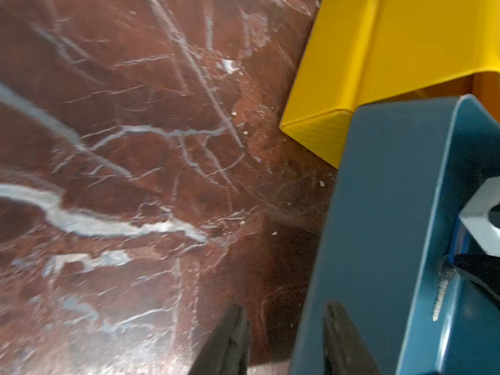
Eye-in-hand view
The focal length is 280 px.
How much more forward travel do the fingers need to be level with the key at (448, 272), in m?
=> Approximately 0.11 m.
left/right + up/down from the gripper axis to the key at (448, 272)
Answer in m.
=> It's 0.14 m right and 0.10 m down.
